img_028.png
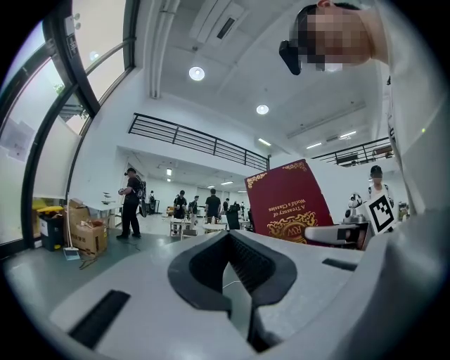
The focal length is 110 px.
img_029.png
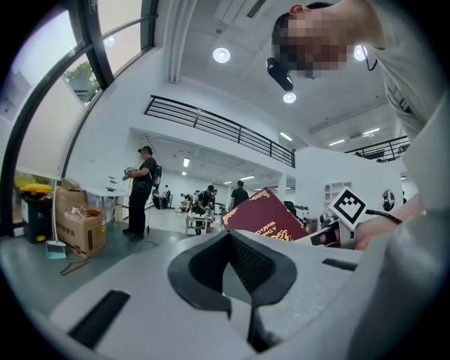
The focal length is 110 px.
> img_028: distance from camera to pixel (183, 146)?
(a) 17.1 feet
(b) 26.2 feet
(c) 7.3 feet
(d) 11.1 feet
d
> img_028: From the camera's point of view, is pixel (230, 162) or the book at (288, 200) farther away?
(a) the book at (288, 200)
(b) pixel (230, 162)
b
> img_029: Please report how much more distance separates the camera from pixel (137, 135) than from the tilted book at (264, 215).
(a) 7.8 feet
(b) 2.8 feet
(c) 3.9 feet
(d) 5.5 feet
a
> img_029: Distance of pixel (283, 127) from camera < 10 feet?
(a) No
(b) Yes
a
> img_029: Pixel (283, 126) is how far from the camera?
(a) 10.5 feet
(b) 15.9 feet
b
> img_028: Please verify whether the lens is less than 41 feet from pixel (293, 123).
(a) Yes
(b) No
a
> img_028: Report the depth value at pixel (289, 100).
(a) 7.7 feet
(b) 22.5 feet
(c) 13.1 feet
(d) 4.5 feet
c
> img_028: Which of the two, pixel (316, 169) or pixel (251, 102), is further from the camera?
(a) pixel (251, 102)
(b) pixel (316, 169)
a
